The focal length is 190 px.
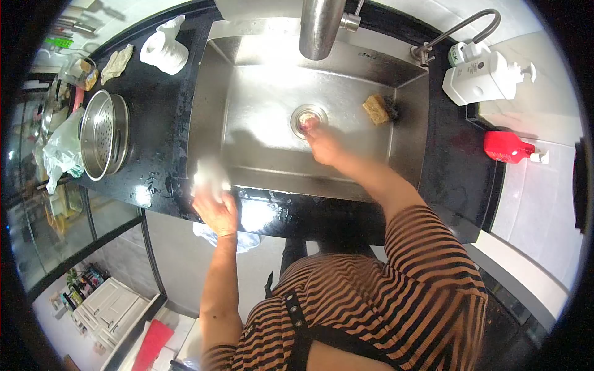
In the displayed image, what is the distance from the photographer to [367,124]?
0.537m

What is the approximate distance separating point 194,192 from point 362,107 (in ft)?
1.674

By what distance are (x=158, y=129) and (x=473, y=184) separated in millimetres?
890

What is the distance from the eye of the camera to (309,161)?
26.20 inches

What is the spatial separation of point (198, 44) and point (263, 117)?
322mm

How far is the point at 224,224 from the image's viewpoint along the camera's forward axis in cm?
37.5

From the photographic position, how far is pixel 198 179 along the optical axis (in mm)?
376

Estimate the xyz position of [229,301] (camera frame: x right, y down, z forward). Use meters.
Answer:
(-0.130, 0.221, 0.301)

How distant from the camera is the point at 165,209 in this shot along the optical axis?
42.4 centimetres

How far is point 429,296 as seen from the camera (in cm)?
12.6

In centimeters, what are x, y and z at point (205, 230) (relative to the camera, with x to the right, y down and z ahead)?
(-27.1, 13.0, 50.4)

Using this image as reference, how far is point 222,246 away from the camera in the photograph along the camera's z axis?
14.26 inches

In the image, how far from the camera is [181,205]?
1.371 ft

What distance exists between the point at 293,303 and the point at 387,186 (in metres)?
0.256

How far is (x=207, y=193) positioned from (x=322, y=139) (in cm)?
31.4

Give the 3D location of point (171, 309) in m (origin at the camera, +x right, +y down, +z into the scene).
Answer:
(-1.217, 1.187, 1.258)

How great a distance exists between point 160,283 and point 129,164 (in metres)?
1.576

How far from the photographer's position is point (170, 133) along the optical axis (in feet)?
1.236
